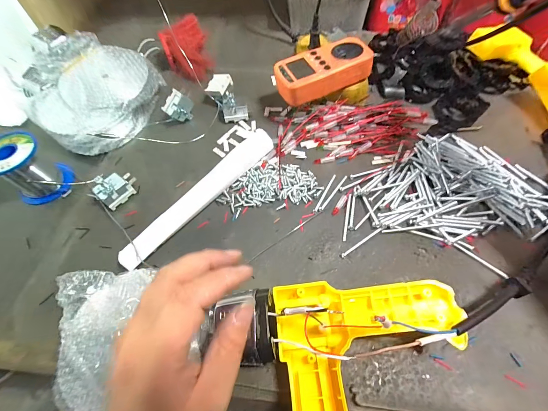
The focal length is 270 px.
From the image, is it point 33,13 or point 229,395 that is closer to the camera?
point 229,395

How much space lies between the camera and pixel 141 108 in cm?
40.8

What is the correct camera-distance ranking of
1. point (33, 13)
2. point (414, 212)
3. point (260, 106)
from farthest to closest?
point (33, 13) > point (260, 106) > point (414, 212)

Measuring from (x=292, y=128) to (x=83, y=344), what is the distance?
1.077 feet

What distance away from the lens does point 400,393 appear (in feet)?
0.723

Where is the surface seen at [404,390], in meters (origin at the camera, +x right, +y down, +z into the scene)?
(0.109, 0.154, 0.221)

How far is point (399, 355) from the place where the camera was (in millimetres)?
235

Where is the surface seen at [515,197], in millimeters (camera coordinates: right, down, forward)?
(271, -9, 297)

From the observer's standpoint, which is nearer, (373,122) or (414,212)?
(414,212)

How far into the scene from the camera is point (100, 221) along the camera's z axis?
0.324 m

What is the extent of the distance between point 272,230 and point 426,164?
21.0cm

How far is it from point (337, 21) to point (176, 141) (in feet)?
1.291

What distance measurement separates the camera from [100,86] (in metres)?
0.371

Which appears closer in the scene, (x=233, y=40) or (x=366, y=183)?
(x=366, y=183)

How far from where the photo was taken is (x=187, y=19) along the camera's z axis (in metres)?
0.499

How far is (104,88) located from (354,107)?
1.150 feet

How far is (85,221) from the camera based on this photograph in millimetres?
327

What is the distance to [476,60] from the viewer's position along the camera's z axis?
0.411 m

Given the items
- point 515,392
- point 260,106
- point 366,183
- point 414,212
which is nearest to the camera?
point 515,392

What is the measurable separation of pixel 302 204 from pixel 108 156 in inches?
10.99

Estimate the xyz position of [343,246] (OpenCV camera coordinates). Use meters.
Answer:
(0.075, 0.045, 0.289)

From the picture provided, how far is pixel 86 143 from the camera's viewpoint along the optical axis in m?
0.363

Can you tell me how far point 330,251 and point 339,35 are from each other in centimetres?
44.1
